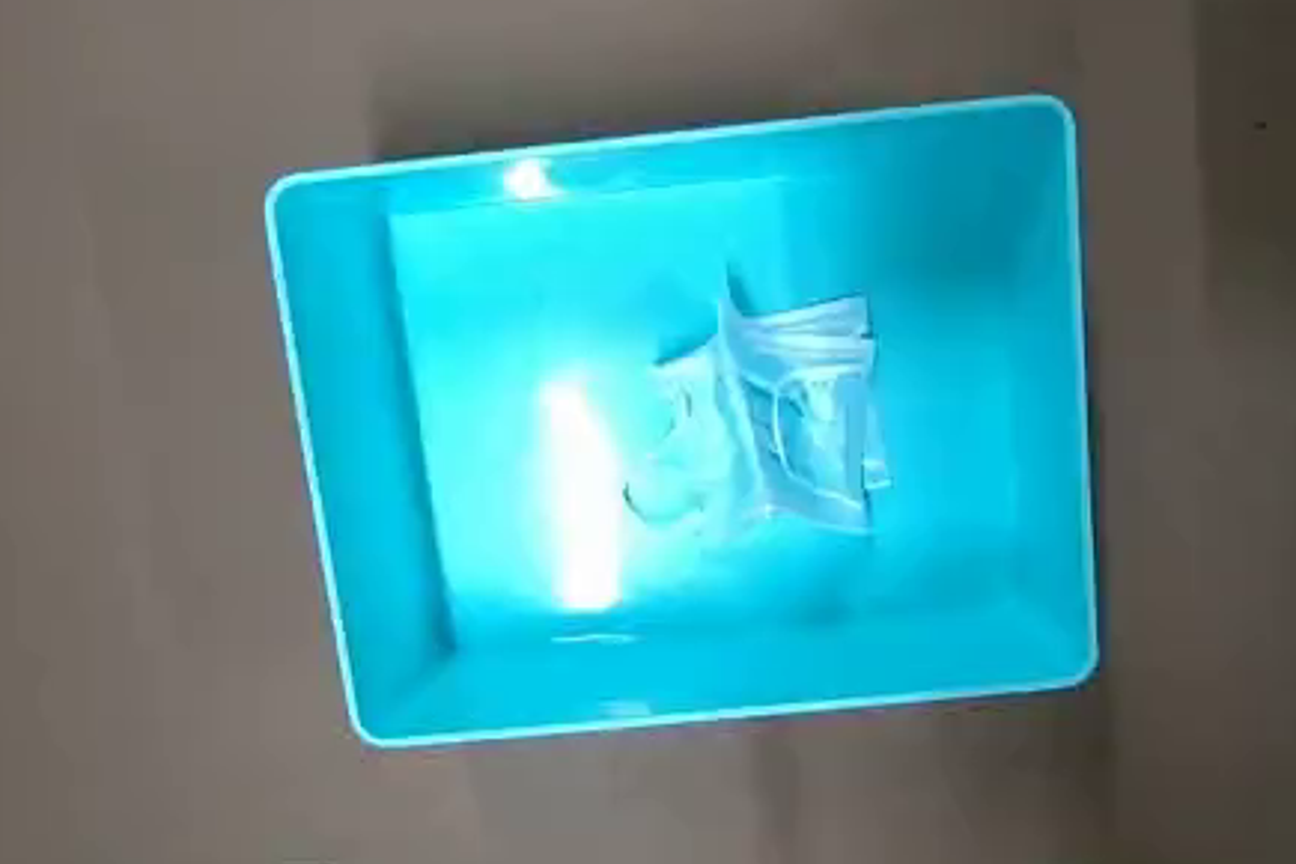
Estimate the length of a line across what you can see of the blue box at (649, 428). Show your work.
True size ~ 32.8 cm
Endpoints: (309, 460), (1084, 388)
Apparent size = sqrt((1084 - 309)**2 + (460 - 388)**2) = 778 px
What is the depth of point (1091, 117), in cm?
54.4
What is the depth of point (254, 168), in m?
0.554
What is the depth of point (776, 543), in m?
0.584
